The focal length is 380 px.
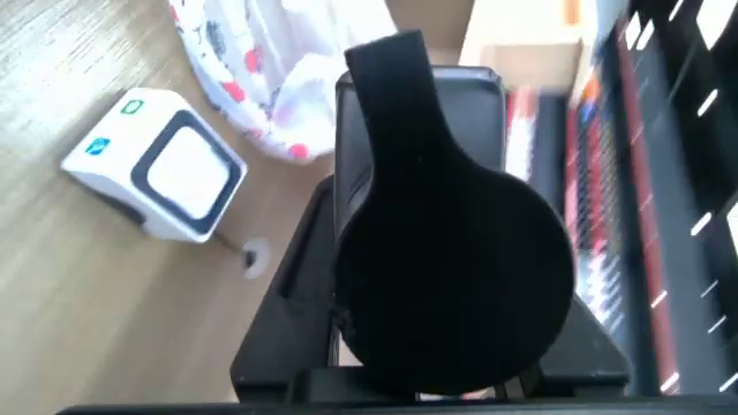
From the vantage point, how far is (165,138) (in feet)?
1.018

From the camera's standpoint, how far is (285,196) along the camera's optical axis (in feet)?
1.947

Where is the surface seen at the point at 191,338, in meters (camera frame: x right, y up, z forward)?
(-0.205, -0.156, 0.444)

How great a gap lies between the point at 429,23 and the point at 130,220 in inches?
25.51

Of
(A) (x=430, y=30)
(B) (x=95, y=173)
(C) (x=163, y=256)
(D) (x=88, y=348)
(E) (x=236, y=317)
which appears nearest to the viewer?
(B) (x=95, y=173)

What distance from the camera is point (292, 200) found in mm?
613

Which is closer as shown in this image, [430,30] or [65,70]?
[65,70]

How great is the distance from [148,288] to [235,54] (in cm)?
28.3

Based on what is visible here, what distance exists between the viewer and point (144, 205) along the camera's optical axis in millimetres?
307

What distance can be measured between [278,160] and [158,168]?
0.866 ft

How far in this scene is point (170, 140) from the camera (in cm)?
31.5

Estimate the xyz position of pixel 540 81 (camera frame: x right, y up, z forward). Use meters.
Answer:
(0.371, 0.267, 0.805)

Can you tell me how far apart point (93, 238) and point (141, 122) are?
4.39 inches

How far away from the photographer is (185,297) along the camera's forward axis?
42.7 centimetres

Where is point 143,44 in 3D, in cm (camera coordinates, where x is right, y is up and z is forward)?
(-20.4, 14.8, 34.5)

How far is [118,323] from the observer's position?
355 mm

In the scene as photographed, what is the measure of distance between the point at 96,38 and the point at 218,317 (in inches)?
13.00

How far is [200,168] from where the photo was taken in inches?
13.57

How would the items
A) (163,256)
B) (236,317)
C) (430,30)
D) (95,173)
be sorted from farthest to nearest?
(430,30) → (236,317) → (163,256) → (95,173)

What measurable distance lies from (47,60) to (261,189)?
11.13 inches

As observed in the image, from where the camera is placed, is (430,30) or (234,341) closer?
(234,341)

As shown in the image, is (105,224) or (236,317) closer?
(105,224)

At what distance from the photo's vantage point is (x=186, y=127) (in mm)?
328
